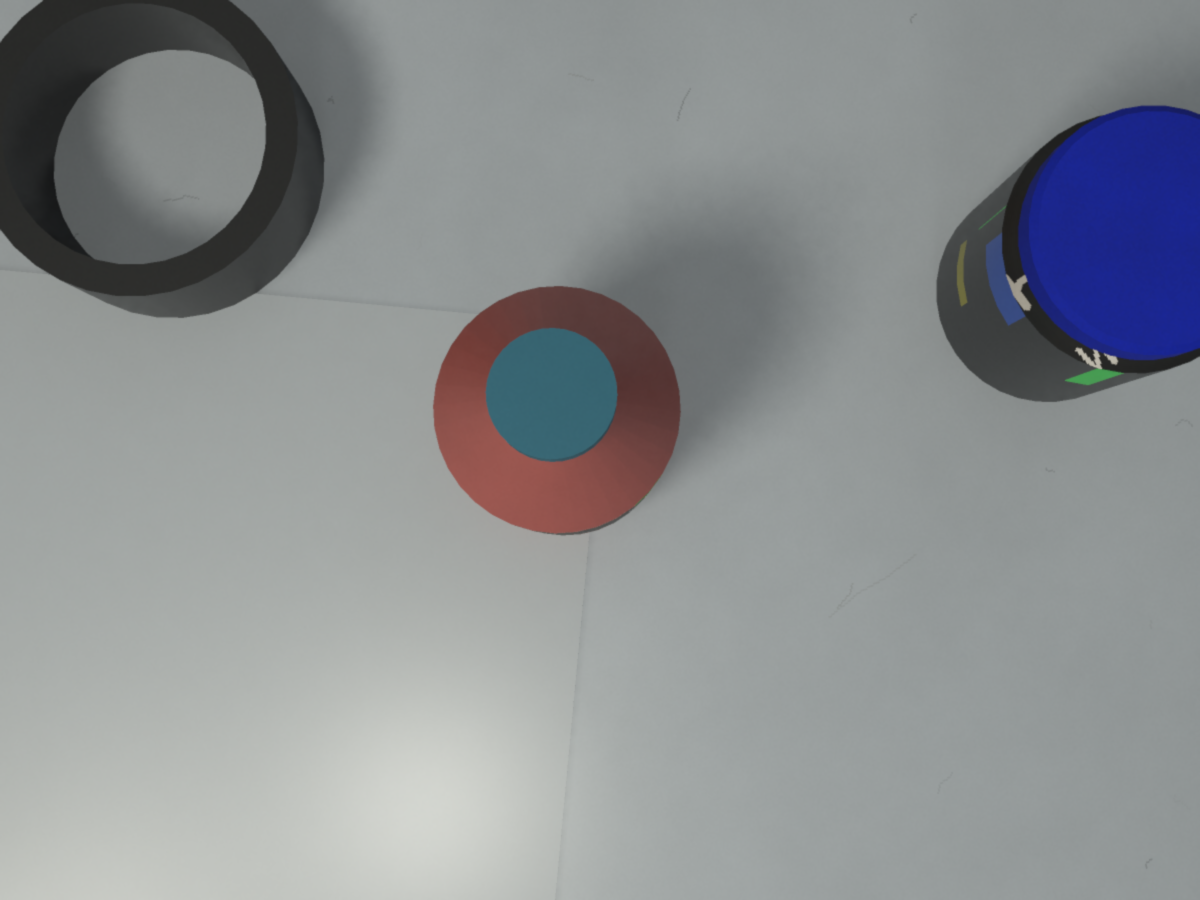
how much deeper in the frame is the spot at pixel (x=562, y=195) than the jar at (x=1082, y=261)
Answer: ~11.9 cm
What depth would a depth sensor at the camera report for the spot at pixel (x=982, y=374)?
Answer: ~53.9 cm
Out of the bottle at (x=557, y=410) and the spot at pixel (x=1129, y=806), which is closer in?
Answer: the bottle at (x=557, y=410)
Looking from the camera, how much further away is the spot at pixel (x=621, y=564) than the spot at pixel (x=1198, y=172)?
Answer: ~11.1 cm
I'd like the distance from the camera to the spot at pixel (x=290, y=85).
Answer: ~50.8 cm
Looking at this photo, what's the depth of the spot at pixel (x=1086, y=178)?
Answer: ~43.8 cm
